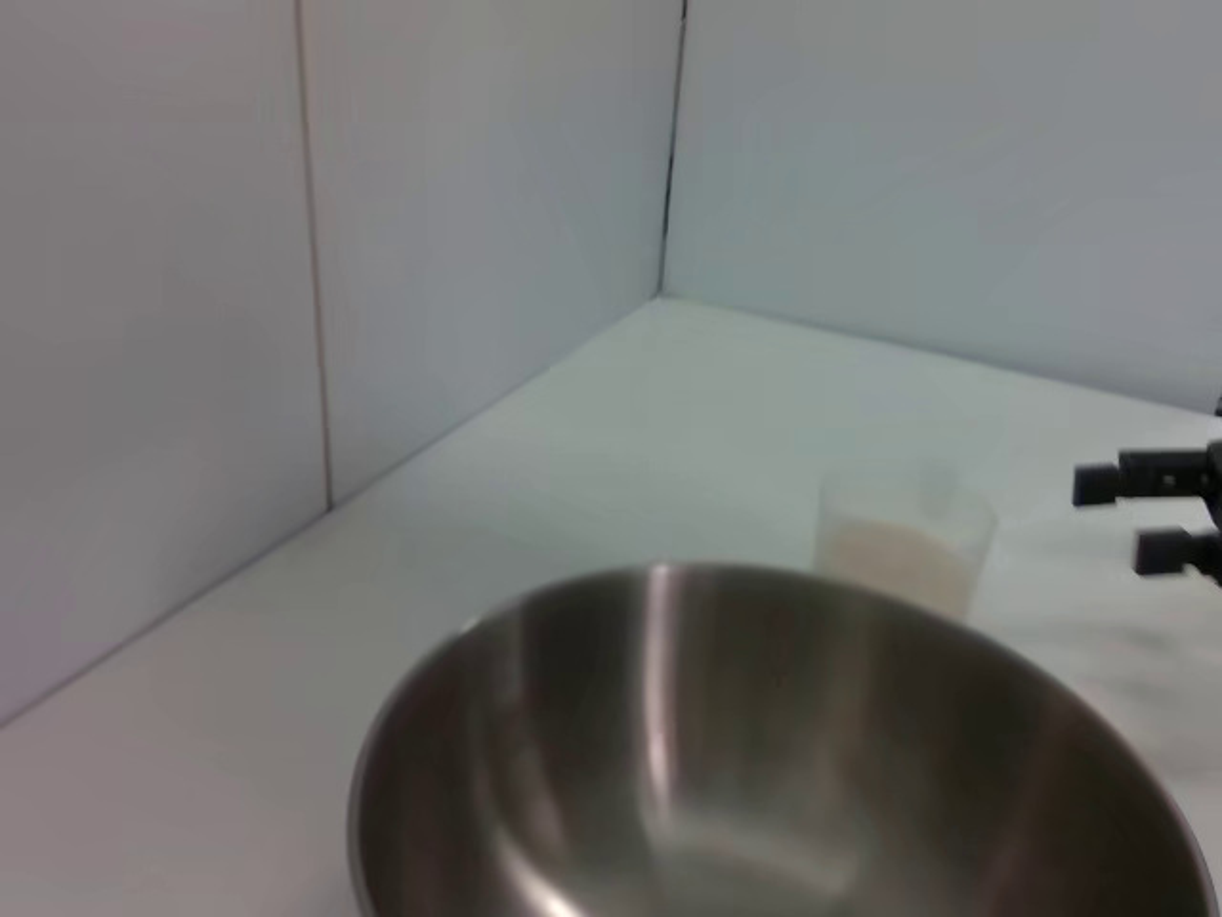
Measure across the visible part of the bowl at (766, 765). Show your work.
True span ≈ 21.4 cm
Edges: (367, 740), (1121, 740)
Span in pixels = 1121 − 367 = 754 px
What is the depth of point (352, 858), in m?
0.27
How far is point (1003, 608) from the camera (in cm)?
54.5
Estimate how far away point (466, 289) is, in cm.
63.8
